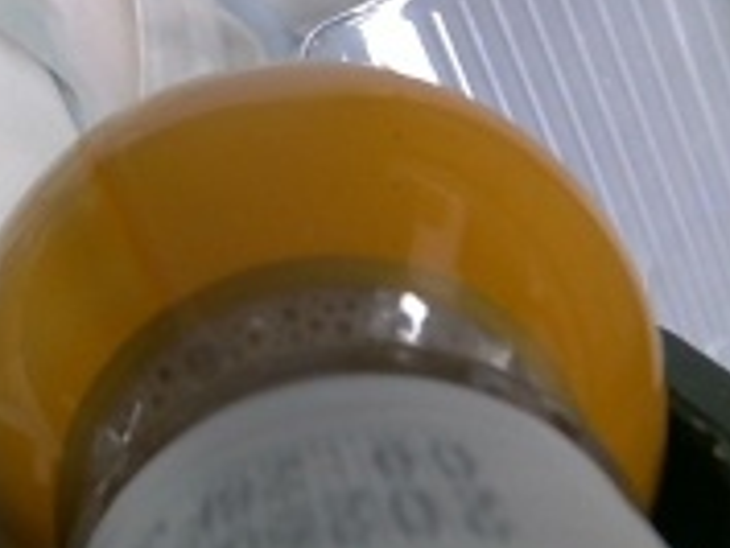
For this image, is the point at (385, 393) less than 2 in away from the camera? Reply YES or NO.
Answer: NO
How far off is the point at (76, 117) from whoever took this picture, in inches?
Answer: 12 in
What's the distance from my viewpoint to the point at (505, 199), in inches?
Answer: 3 in
